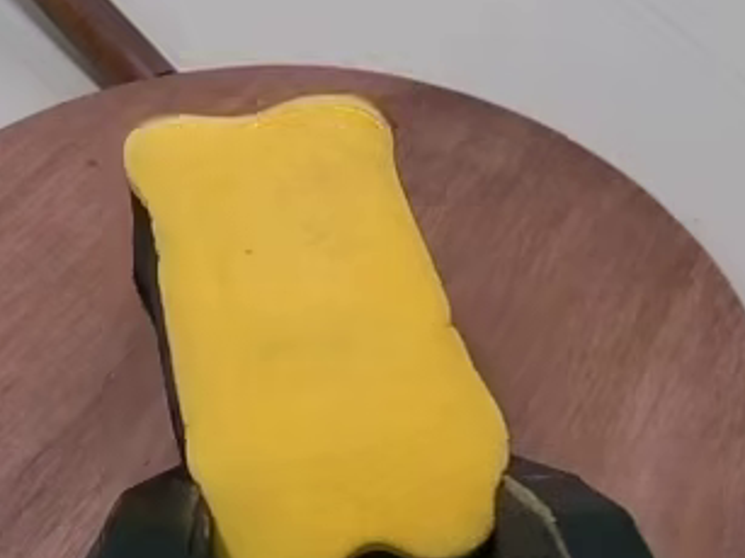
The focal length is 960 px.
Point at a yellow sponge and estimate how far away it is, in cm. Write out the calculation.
Position in the image: (340, 418)
Endpoints: (172, 369), (447, 309)
Apparent size = √((447 - 172)² + (369 - 309)²) = 281 px
True size ≈ 3.0 cm
Distance = focal length · true size / apparent size = 960 · 3.0 / 281 = 10.2 cm
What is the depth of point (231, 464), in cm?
9.1
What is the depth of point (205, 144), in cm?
12.4
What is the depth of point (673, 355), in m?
0.136
